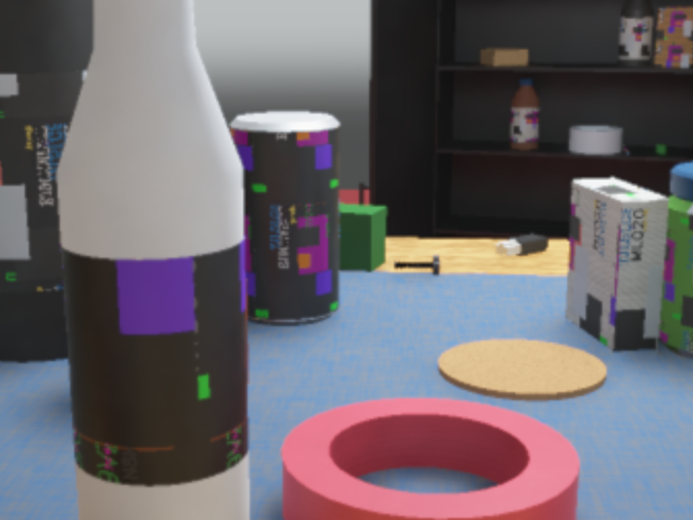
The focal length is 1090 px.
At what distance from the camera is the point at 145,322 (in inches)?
13.10

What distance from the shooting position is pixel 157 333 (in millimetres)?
334

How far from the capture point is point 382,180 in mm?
2212

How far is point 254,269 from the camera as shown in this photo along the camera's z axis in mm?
645

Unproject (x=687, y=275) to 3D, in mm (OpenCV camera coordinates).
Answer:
(181, 8, 585)

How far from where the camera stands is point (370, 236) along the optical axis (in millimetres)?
776

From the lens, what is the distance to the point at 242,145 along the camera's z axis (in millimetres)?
633

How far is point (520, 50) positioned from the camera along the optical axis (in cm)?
242.7

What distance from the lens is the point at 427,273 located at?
2.557ft

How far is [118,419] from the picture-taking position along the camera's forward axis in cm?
34.2
